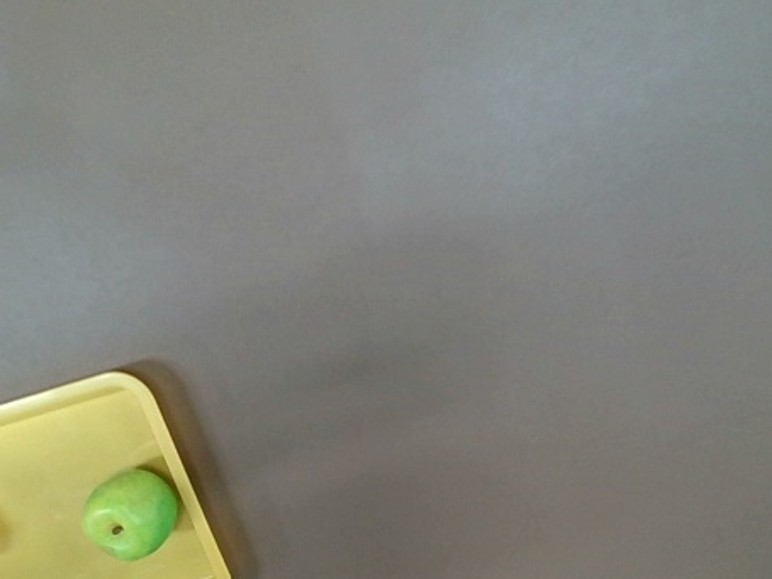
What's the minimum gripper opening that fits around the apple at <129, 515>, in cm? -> 7.8
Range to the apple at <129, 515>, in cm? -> 58.5
